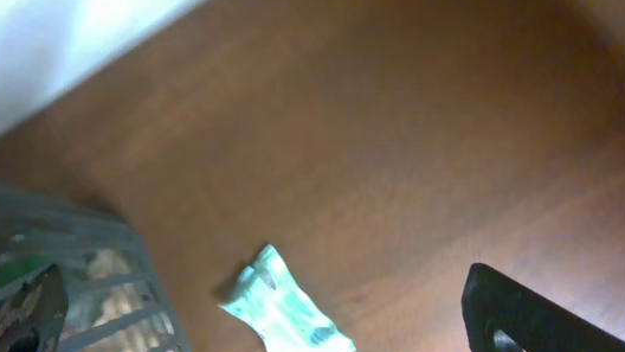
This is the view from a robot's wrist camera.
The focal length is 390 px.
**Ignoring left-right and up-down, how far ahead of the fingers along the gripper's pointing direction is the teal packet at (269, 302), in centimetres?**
Approx. 21.5 centimetres.

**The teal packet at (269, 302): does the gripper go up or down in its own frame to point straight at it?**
Down.

